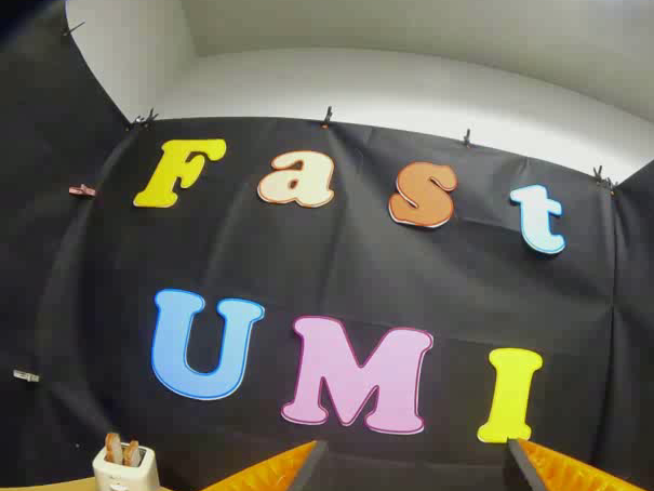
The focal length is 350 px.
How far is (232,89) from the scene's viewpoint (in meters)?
1.521

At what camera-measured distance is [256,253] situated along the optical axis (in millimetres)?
971

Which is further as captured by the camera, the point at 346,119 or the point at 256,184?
the point at 346,119

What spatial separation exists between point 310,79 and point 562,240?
133.6cm

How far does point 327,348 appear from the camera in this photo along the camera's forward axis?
0.833 m

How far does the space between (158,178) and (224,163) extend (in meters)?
0.255

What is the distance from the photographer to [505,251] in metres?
0.941

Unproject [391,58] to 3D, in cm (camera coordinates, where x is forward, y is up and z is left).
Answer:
(159.2, 112.9, -24.6)

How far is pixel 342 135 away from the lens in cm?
118.8

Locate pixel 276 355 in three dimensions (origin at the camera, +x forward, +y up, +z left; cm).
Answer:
(83.2, -30.0, 13.6)

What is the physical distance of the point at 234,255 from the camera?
38.28 inches

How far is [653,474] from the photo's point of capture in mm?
394

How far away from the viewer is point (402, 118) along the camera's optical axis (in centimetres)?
129.9

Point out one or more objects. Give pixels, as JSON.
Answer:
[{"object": "white toaster", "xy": [123, 472]}]

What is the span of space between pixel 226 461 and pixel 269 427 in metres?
0.166

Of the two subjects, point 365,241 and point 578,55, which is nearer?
point 365,241

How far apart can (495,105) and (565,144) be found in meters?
0.372

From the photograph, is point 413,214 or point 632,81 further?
point 632,81
